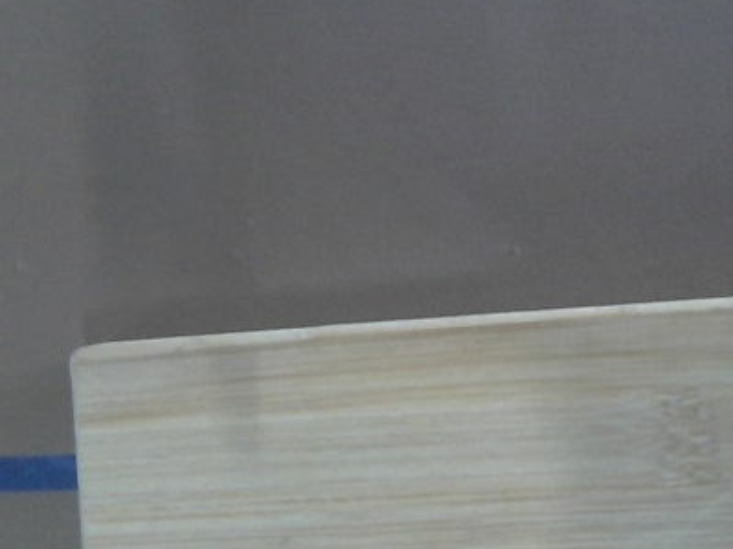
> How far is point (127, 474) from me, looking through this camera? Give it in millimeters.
It's about 232 millimeters away.
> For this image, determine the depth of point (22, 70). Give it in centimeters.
Estimated at 25.2 centimeters.
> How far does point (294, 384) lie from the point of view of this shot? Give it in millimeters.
Point (294, 384) sits about 221 millimeters away.
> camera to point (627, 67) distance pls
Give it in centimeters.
The depth is 21.4 centimeters.
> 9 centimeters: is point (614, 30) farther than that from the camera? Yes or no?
Yes
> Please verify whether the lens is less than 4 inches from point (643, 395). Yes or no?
No
